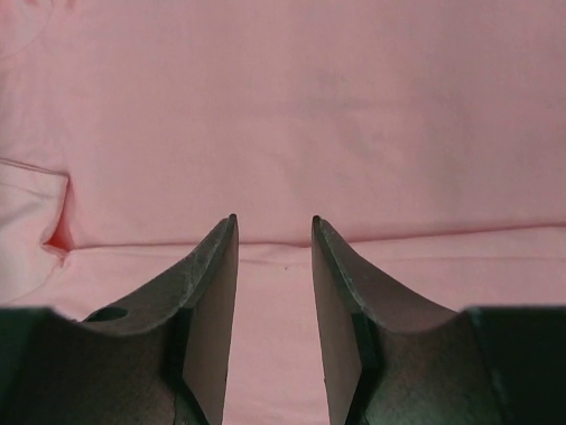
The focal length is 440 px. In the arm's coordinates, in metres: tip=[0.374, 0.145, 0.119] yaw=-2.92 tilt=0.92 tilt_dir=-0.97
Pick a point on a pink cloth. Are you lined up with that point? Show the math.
Pink cloth: at (409, 71)
Where the gripper would land if lowered straight down: (359, 199)
Offset right in the picture ≈ 0.028 m
Offset up in the picture ≈ 0.068 m
Picture right, in the arm's axes = (cos(yaw), sin(yaw)) = (cos(-2.92), sin(-2.92)) = (-0.976, -0.220)
Picture up, in the arm's axes = (-sin(yaw), cos(yaw)) = (0.220, -0.976)
Move = offset right × picture right + offset up × picture up = 0.028 × (-0.976, -0.220) + 0.068 × (0.220, -0.976) = (-0.012, -0.073) m
New position = tip + move = (0.374, 0.145) + (-0.012, -0.073) = (0.362, 0.072) m
Length of the move = √((-0.012)² + (-0.073)²) = 0.074 m
Lined up (within 0.02 m)? 0.074 ≥ 0.02, so no
